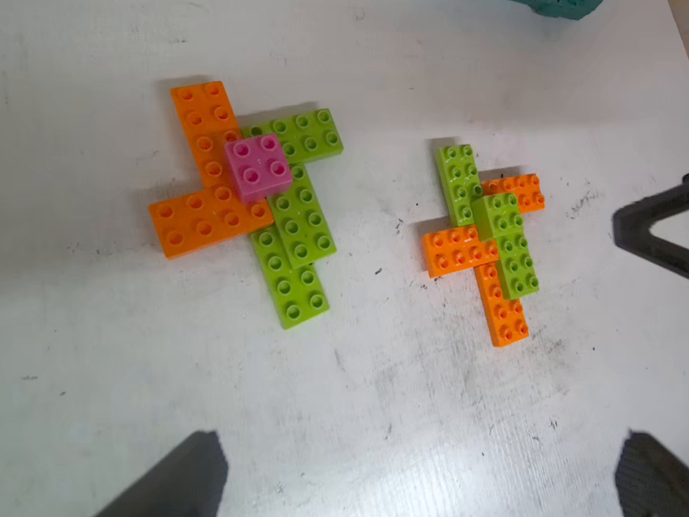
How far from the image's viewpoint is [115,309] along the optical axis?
26.7 cm

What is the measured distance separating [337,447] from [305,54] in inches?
10.60

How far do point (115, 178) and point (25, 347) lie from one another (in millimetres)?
96

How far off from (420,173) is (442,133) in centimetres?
4.4

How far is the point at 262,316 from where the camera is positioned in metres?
0.286

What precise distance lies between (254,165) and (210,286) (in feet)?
0.254

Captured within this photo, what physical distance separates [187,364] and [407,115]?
233 millimetres

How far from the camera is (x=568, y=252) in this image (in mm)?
361

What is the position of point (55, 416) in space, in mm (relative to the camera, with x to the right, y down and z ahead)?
(-146, 75, 255)

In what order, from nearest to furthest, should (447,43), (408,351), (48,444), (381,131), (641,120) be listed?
(48,444) < (408,351) < (381,131) < (447,43) < (641,120)

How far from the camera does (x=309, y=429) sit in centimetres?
28.3

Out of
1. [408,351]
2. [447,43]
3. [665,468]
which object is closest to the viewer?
[665,468]

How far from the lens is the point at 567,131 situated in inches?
15.13

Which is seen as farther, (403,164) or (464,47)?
(464,47)

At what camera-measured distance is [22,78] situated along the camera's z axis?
272mm

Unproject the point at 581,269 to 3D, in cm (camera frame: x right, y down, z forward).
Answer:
(22.8, 1.0, 36.2)

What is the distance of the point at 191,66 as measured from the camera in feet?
0.976

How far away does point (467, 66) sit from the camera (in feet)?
1.183

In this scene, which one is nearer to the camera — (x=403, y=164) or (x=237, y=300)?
(x=237, y=300)

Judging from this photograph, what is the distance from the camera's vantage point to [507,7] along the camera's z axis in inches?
15.19

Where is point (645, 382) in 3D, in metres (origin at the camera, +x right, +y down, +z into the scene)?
(0.293, 0.113, 0.362)

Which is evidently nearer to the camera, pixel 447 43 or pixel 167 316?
pixel 167 316

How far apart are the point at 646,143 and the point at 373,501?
0.449m
